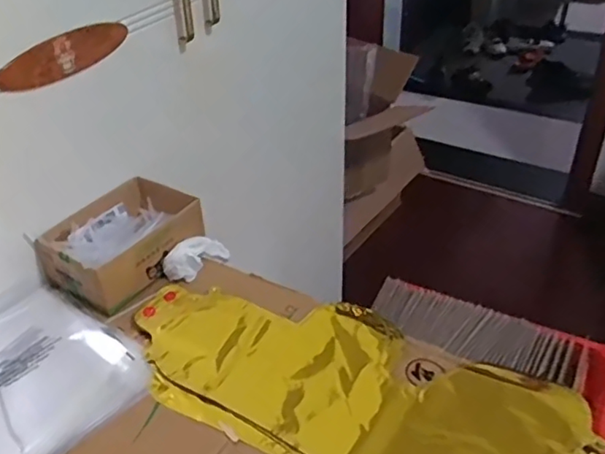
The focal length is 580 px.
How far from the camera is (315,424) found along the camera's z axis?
0.57 metres

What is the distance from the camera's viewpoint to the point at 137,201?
0.81 meters

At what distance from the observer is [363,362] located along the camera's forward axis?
628 millimetres

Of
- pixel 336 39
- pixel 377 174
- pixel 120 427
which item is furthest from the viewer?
pixel 377 174

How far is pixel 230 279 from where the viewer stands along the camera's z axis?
73.2cm

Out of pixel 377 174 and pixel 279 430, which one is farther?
pixel 377 174

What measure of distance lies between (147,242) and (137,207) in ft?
0.36

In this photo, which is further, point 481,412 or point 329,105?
point 329,105

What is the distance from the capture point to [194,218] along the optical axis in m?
0.75

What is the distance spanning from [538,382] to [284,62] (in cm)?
81.0

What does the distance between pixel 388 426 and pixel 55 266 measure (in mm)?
424

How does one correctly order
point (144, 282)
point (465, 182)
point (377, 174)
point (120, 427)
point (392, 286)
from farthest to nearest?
1. point (465, 182)
2. point (377, 174)
3. point (392, 286)
4. point (144, 282)
5. point (120, 427)

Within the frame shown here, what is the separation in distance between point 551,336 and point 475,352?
0.12 metres

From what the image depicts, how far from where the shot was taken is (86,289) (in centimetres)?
68.7

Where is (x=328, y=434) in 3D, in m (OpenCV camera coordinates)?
(0.020, 0.191, 0.562)

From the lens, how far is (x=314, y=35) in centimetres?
117.3

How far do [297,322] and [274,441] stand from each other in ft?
0.49

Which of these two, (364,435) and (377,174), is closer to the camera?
(364,435)

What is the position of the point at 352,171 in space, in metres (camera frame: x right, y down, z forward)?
(0.142, -0.170, 1.824)

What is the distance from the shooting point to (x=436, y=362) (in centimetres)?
64.6

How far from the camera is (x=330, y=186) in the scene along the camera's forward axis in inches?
58.59

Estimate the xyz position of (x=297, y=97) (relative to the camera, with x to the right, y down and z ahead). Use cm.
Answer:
(-1.6, -28.6, 128.8)

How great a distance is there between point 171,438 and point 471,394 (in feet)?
0.96
